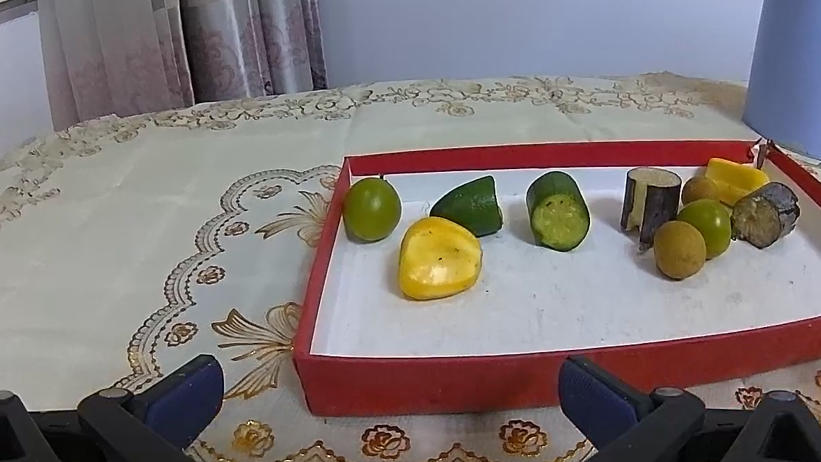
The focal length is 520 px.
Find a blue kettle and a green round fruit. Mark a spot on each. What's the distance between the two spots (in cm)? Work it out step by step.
Blue kettle: pixel (815, 99), depth ≈ 36.1 cm
Green round fruit: pixel (371, 203), depth ≈ 29.3 cm
Offset in the image plane ≈ 42.8 cm
Depth offset = 36.1 - 29.3 = 6.8 cm
Distance = √(offset in the image plane² + depth offset²) = √(42.8² + 6.8²) = 43.3 cm
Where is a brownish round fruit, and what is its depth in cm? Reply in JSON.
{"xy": [680, 247], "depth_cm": 23.8}
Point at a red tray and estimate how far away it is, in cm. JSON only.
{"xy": [363, 382], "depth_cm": 18.3}
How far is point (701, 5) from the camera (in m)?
0.921
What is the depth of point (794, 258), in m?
0.249
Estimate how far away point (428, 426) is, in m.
0.193
